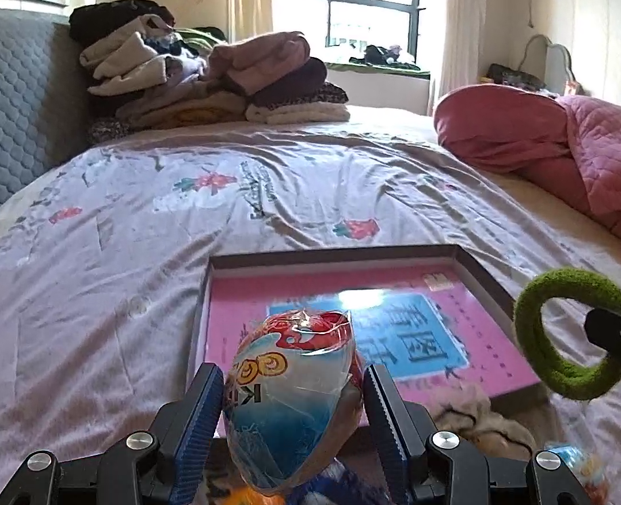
**Question:** Which is farther away in this picture, pixel <274, 471> or pixel <18, 118>?
**Answer:** pixel <18, 118>

**Question:** Which is farther away in this picture, pixel <229, 200> or pixel <96, 416>?
**Answer:** pixel <229, 200>

**Question:** Which is farther away in this picture, pixel <168, 153> or pixel <294, 348>?
**Answer:** pixel <168, 153>

**Question:** At what distance from the camera does pixel <116, 435> appear in centimeters?
**Answer:** 20.6 cm

**Question:** What distance separates pixel <18, 118> from pixel <168, 153> in centimeters?
**Answer:** 49.6 cm

